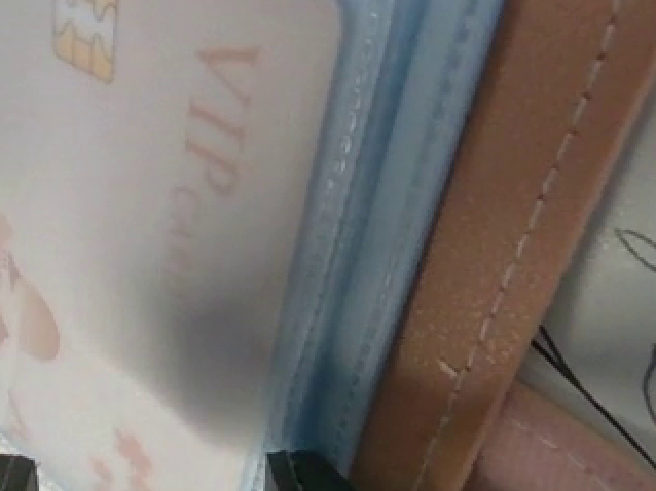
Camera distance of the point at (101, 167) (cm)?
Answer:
9.0 cm
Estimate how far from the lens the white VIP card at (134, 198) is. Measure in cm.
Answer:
9.0 cm
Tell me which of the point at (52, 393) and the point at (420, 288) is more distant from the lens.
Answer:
the point at (52, 393)
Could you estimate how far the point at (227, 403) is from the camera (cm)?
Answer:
9.5 cm
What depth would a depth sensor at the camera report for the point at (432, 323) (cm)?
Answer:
8.0 cm
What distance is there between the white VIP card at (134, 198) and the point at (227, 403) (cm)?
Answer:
2.4 cm
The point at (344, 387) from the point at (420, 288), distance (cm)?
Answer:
1.4 cm
